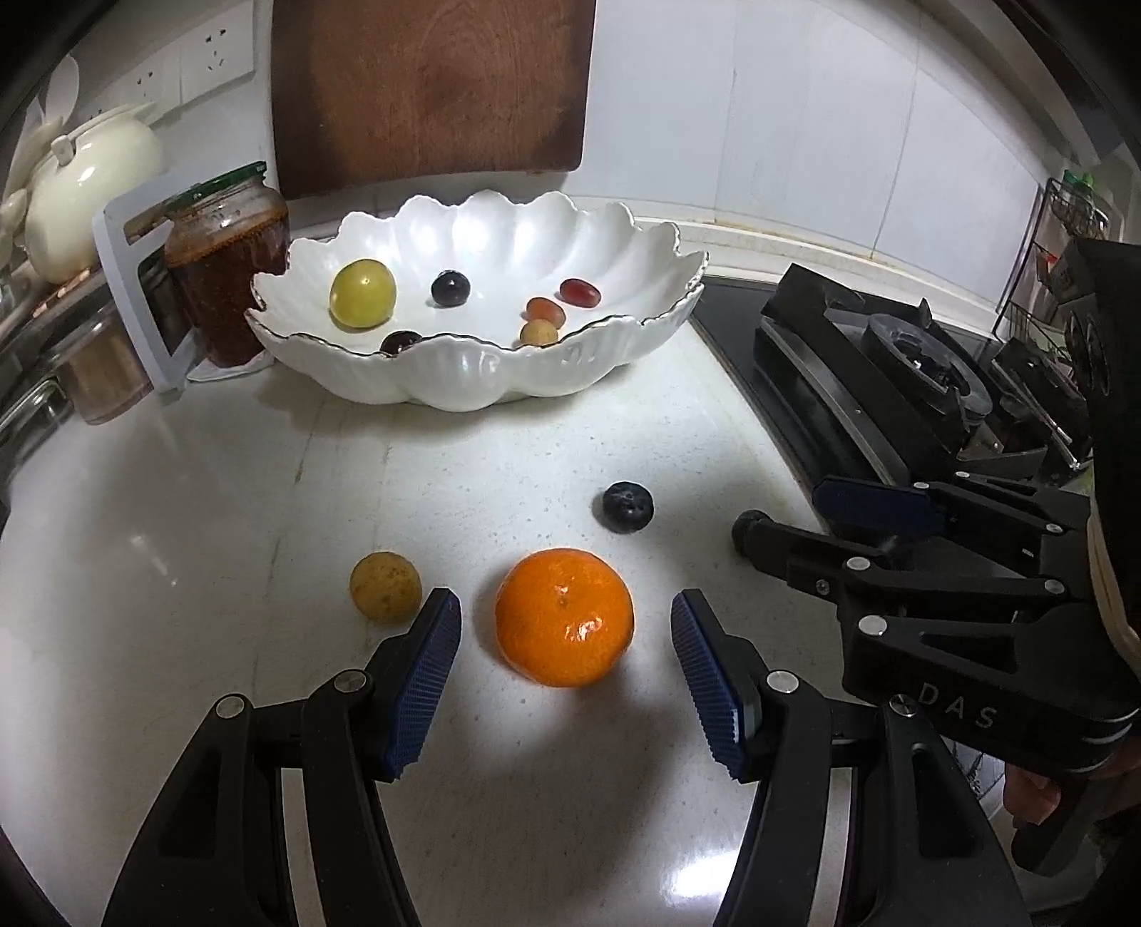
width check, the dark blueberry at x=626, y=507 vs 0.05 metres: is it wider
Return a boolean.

False

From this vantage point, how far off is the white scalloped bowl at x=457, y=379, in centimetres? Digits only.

16.6

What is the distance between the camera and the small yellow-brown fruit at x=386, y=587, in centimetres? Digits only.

13.8

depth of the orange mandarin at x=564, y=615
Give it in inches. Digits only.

4.9

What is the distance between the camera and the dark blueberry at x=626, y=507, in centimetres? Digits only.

17.8

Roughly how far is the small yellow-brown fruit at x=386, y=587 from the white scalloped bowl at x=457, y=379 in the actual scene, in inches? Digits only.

3.3

